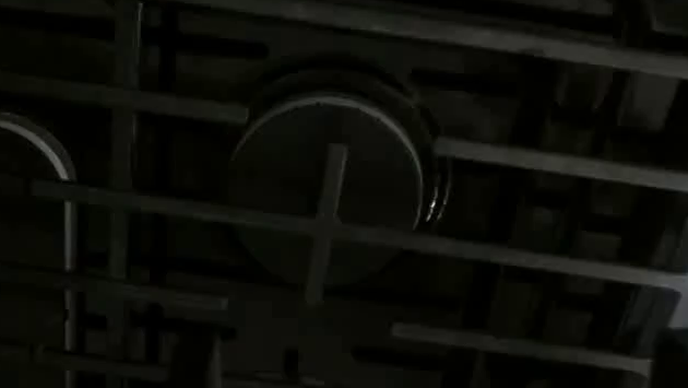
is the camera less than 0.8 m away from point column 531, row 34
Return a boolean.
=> true
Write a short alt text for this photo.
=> Dim close-up of a gas stovetop
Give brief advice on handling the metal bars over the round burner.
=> Check they're cool, then lift them level
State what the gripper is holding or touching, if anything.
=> No gripper can be made out in this dark view, and nothing is visibly being held.
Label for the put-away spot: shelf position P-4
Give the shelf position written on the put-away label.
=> P-4
